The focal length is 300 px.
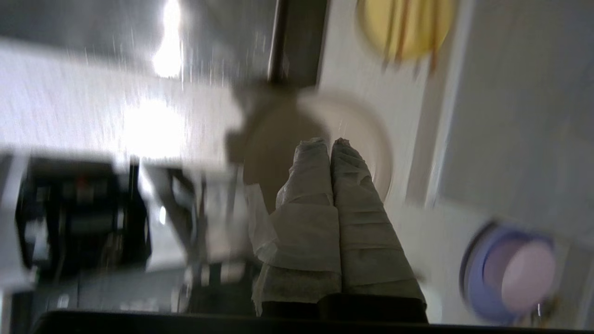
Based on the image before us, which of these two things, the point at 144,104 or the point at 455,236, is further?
the point at 455,236

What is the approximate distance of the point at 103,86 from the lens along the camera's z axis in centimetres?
31.5

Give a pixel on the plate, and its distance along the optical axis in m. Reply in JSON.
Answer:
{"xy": [371, 134], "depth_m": 0.410}

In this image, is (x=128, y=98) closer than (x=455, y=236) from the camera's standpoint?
Yes

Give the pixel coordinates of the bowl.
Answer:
(406, 27)

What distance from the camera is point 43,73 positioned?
29.7 cm

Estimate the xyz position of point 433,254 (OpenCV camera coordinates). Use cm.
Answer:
(20.6, 13.3, 45.3)

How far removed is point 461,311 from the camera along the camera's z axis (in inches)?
18.82

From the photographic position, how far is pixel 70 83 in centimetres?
30.4

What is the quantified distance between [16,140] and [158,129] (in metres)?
0.131

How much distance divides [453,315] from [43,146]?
0.596m

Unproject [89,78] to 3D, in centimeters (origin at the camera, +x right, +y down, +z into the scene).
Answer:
(-21.8, -9.3, 31.0)

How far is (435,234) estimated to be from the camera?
45.2 cm

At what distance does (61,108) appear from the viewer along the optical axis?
0.304m

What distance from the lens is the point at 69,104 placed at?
1.005 feet

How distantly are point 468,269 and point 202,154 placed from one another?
0.441 meters

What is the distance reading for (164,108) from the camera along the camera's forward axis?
33.7 cm

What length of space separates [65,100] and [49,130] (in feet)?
0.113
